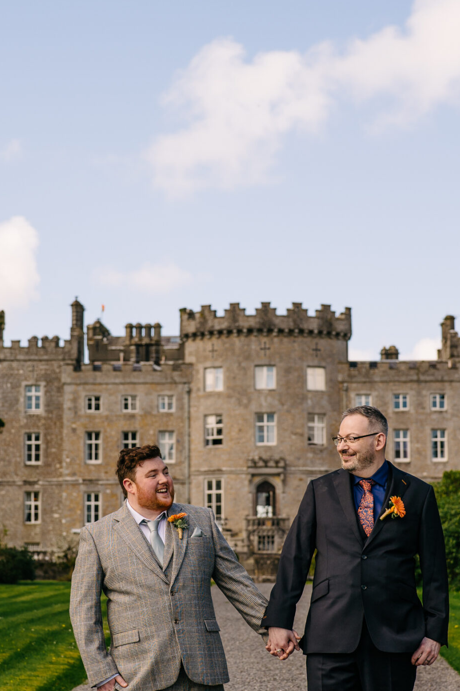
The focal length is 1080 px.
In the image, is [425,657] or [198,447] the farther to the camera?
[198,447]

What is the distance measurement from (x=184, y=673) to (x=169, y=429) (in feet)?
134

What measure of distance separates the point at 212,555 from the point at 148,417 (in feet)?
133

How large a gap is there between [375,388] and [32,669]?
1374 inches

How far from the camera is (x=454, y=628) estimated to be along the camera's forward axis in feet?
46.9

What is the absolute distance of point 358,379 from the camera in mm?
44869

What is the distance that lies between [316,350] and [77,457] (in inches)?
428

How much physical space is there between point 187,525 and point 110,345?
149ft

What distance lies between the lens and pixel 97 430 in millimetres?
45433

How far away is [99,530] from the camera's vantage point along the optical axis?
187 inches

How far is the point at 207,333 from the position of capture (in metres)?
44.4

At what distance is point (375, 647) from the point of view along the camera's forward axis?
4441 mm

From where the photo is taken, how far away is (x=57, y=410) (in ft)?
150

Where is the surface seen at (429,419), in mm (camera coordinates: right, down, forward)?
(8258, 3073, 44783)

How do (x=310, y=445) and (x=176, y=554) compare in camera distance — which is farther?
(x=310, y=445)

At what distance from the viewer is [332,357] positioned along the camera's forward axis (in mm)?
44522

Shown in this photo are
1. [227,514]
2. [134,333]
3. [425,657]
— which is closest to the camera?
[425,657]

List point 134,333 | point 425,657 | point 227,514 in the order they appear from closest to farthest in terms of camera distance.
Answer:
point 425,657 → point 227,514 → point 134,333

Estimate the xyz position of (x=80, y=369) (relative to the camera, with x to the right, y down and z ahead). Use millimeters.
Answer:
(-6300, 1030, 45810)

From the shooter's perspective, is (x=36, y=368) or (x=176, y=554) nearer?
(x=176, y=554)

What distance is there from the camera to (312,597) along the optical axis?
4532 mm

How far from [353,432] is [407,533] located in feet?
1.61

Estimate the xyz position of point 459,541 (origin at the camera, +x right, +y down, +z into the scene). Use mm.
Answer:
(4650, 3979, 21773)
